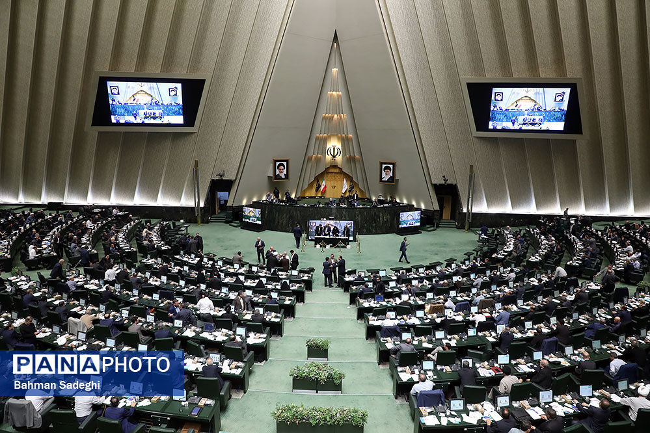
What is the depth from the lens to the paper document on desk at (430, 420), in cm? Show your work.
Opposite edges: (421, 422), (437, 418)
Real span parallel to the image plane ≈ 29.8 cm
Span in pixels = √((437 − 421)² + (422 − 418)²) = 16 px
Focal length ≈ 450 px
Depth = focal length × real span ÷ span in pixels = 450 × 29.8 ÷ 16 = 838.1 cm
